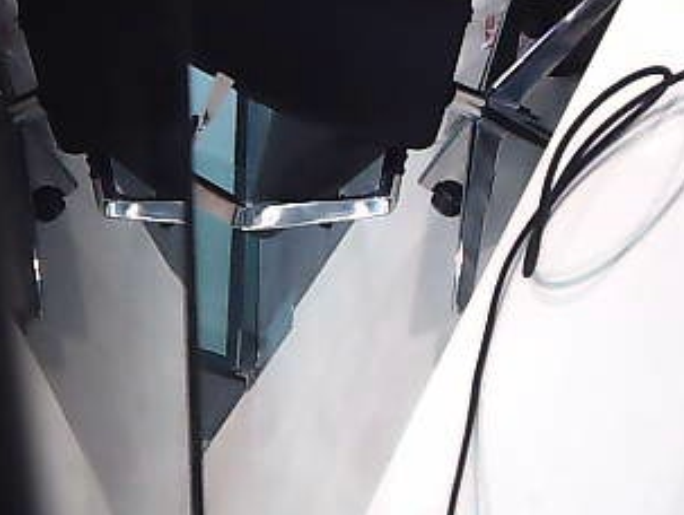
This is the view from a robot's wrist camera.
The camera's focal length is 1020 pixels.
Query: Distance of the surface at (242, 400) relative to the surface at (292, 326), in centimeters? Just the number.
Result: 36
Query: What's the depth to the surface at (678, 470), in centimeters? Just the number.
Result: 36
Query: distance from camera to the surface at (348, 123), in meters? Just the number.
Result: 1.54
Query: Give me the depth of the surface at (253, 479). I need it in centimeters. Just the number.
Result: 264
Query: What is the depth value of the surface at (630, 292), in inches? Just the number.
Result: 16
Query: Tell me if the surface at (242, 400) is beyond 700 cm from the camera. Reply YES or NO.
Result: NO
